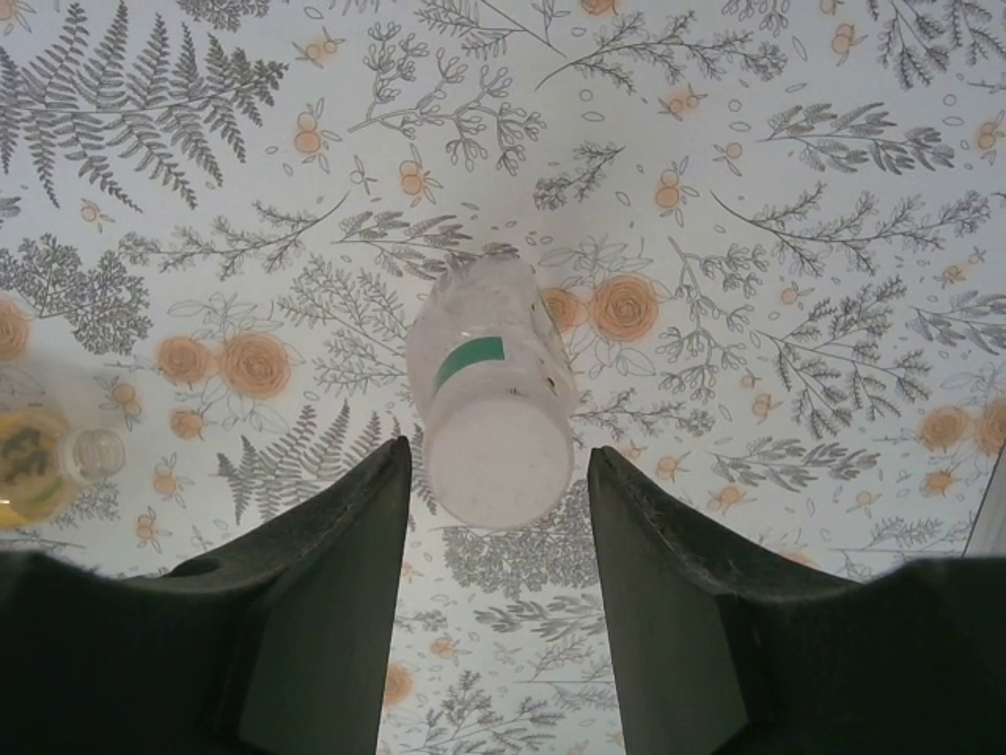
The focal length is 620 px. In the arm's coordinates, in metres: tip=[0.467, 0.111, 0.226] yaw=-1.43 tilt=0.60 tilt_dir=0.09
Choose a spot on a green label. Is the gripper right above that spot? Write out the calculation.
Green label: at (483, 349)
Going straight down, the gripper lands at: (498, 442)
Error right in the image ≈ -0.004 m
Error up in the image ≈ 0.015 m
Image right, in the arm's axes = (cos(yaw), sin(yaw)) = (cos(-1.43), sin(-1.43)) = (0.140, -0.990)
Image up, in the arm's axes = (-sin(yaw), cos(yaw)) = (0.990, 0.140)
Move = error right × image right + error up × image up = -0.004 × (0.140, -0.990) + 0.015 × (0.990, 0.140) = (0.014, 0.006) m
Target = tip + move = (0.467, 0.111) + (0.014, 0.006) = (0.481, 0.117) m
Length of the move = √(0.014² + 0.006²) = 0.015 m
Lined up (within 0.02 m)? 0.015 < 0.02, so yes
